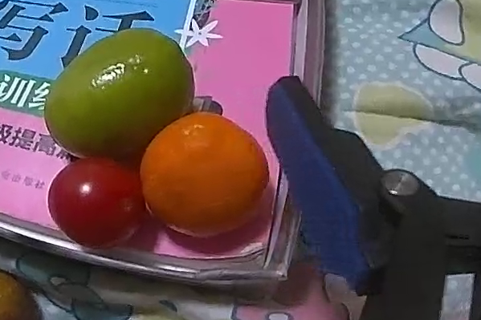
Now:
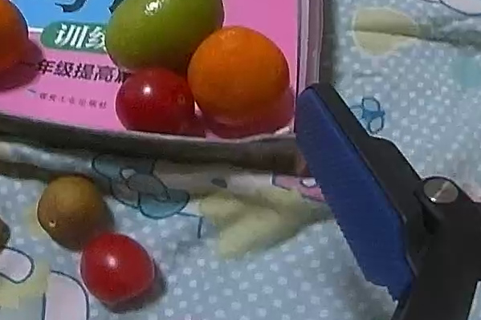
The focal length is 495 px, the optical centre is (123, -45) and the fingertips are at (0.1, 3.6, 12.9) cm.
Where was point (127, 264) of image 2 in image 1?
out of view
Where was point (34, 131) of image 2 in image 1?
out of view
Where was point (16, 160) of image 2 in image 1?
out of view
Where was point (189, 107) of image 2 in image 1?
[137, 211]
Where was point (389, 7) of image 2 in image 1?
[400, 83]
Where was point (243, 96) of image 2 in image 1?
[207, 209]
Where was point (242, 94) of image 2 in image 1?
[206, 206]
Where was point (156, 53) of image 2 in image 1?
[103, 140]
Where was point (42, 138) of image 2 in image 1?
out of view
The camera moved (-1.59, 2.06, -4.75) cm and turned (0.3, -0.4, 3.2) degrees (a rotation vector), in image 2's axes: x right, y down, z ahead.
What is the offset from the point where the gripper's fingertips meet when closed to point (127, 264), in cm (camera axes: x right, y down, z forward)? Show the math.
In image 1: out of view, so can't triangulate
Estimated depth ≈ 15.2 cm
Right of the camera ≈ 0.2 cm
Down from the camera ≈ 11.1 cm
From the fingertips = (right, down, depth) − fingertips = (0.2, 11.1, 15.2) − (0.1, 3.6, 12.9) = (0.1, 7.5, 2.3) cm
Is that point where the fingertips would close? no
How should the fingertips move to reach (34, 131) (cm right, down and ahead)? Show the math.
In image 1: out of view, so can't triangulate
Estimated depth ≈ 18.9 cm
Right of the camera ≈ -3.6 cm
Down from the camera ≈ 7.2 cm
From the fingertips = (right, down, depth) − fingertips = (-3.6, 7.2, 18.9) − (0.1, 3.6, 12.9) = (-3.7, 3.6, 6.0) cm
Is that point where the fingertips would close? no
